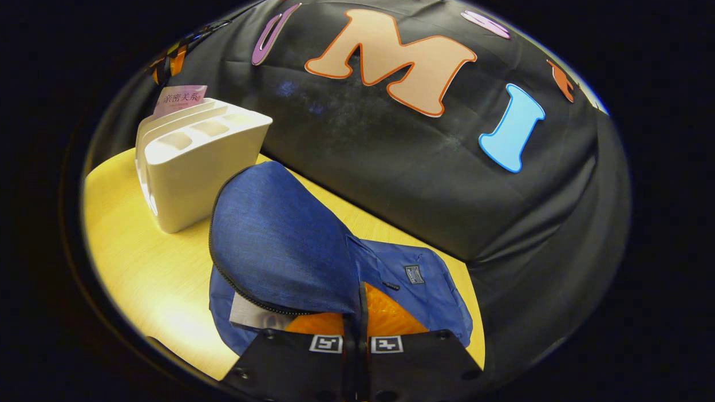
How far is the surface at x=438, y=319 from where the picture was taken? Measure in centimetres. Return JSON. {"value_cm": 20.0}
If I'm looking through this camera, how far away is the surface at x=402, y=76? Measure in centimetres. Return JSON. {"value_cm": 31.9}
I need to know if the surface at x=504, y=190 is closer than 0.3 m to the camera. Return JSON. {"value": false}
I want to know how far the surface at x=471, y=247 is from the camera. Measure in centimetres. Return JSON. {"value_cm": 47.7}
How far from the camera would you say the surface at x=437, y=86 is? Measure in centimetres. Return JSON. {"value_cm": 31.2}
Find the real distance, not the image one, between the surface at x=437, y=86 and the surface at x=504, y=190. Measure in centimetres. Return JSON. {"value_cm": 35.2}
